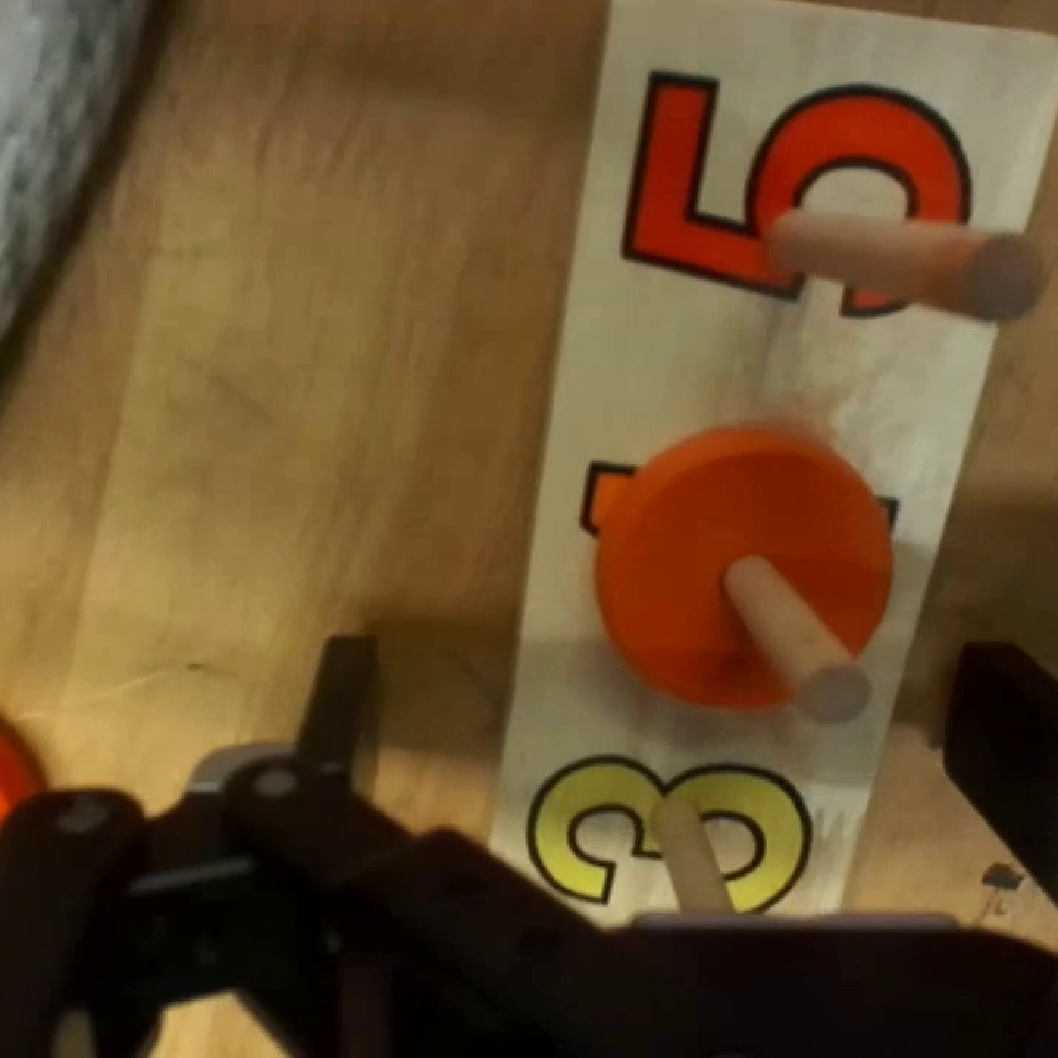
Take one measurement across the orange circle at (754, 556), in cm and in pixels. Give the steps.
Real span ≈ 3.7 cm
Edge pixels: (612, 641), (869, 489)
Span in the image = √((869 − 612)² + (641 − 489)²) = 299 px
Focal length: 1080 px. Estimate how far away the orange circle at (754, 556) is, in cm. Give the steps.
Distance from the camera = focal length × real span / span in the image = 1080 × 3.7 / 299 = 13.4 cm
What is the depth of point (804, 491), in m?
0.135
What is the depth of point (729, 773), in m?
0.156
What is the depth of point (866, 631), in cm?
14.0
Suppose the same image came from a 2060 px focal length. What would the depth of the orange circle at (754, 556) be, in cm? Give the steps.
Distance from the camera = focal length × real span / span in the image = 2060 × 3.7 / 299 = 25.5 cm
